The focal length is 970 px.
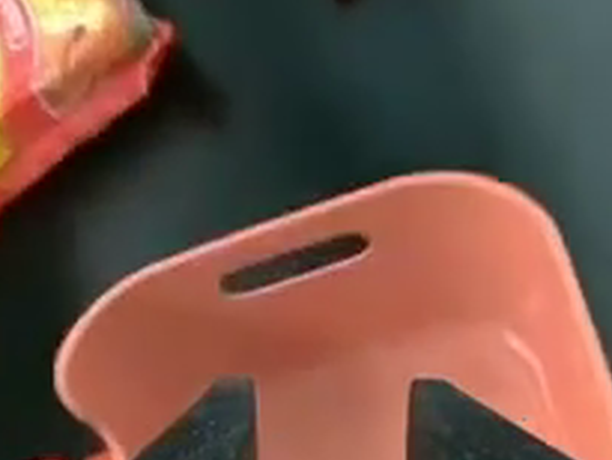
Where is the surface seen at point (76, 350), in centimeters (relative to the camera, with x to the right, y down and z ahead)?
(-6.9, 3.6, 28.4)

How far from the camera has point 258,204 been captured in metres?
0.37

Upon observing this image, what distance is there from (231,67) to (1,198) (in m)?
0.11

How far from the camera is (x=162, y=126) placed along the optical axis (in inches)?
15.86

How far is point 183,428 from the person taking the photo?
9.0 centimetres

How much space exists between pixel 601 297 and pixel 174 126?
0.18 meters

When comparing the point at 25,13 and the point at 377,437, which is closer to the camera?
the point at 377,437

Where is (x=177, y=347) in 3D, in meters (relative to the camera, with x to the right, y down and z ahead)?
(-0.041, 0.037, 0.303)

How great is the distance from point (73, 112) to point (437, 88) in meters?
0.15

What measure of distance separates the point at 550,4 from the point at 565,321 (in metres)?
0.16

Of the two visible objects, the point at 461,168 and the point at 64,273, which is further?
the point at 64,273

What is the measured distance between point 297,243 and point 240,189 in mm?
108

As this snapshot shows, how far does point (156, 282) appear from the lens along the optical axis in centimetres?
28.5

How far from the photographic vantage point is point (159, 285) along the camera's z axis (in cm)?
28.7

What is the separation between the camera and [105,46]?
388 millimetres

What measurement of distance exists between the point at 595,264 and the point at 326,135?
0.11 metres

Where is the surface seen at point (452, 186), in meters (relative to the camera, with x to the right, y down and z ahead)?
(0.037, -0.011, 0.251)

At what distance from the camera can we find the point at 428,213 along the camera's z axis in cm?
26.4

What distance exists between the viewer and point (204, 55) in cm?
41.1

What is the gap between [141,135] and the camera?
0.41 metres
